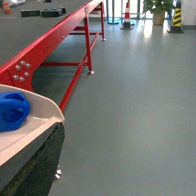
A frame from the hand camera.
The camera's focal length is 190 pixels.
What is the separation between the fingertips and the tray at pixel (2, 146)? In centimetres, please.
It's 22.1 cm.
